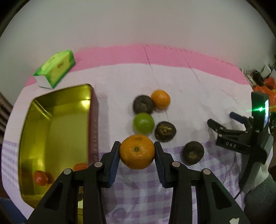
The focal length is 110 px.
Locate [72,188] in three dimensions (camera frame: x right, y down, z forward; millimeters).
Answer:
(-46, 50, 52)

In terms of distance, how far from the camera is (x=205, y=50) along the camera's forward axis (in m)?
0.361

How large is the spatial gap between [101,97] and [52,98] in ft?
0.389

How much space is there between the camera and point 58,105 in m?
0.206

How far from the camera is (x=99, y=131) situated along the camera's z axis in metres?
0.186

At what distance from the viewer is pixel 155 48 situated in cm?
35.5

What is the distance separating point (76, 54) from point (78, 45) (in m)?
0.040

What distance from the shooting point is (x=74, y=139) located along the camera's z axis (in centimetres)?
17.3

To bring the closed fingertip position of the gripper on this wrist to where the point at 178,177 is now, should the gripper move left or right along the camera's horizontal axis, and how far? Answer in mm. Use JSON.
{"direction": "right", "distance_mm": 29}

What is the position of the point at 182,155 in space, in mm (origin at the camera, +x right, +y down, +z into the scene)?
(76, 65, 161)

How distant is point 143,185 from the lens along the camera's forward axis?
0.143m

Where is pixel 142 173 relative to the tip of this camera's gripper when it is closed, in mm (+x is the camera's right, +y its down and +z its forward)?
(8, 55, 22)

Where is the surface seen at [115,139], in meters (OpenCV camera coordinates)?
(-0.038, 0.040, 0.179)

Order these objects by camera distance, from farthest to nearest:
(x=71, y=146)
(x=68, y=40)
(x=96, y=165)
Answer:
(x=68, y=40) → (x=71, y=146) → (x=96, y=165)

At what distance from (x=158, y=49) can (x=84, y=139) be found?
1.320ft

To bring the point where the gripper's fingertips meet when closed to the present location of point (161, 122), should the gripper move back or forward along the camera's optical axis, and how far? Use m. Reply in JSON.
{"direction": "forward", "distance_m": 0.049}

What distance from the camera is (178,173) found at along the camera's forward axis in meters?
0.067

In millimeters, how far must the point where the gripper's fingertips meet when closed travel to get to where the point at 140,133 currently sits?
42

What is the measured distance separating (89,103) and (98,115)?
0.166 feet

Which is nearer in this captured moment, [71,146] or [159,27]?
[71,146]

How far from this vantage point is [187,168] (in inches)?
2.73

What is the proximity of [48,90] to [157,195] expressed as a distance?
38.5cm

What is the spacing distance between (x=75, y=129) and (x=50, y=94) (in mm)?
102

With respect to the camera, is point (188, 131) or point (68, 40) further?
point (68, 40)

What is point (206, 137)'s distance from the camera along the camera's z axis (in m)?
0.187

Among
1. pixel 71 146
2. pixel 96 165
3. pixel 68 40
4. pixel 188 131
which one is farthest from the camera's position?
pixel 68 40

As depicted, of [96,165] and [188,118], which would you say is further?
[188,118]
